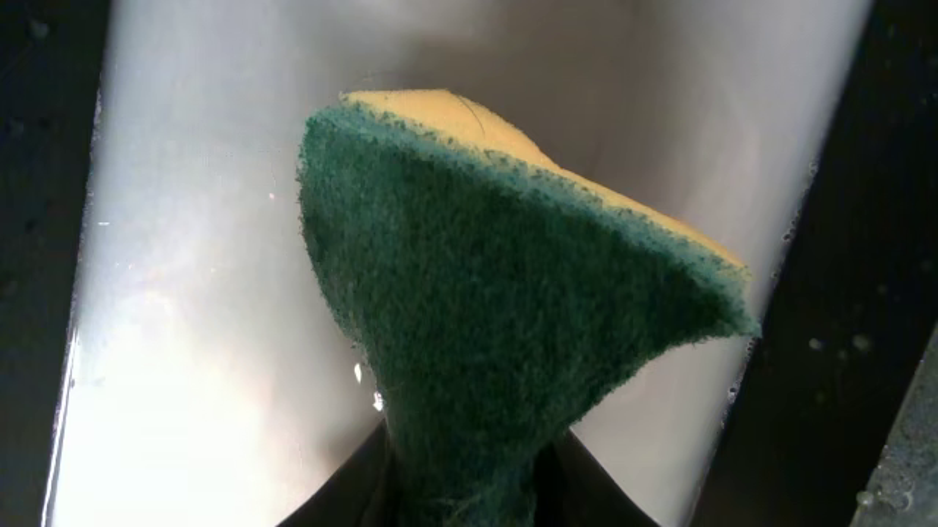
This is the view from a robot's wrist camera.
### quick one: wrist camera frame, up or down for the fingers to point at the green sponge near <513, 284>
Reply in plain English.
To face the green sponge near <513, 284> head-on, the arm should shift in its camera frame up.

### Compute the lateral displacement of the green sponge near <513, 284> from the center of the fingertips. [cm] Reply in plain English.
With respect to the gripper tips, the lateral displacement of the green sponge near <513, 284> is 0.6 centimeters to the right.

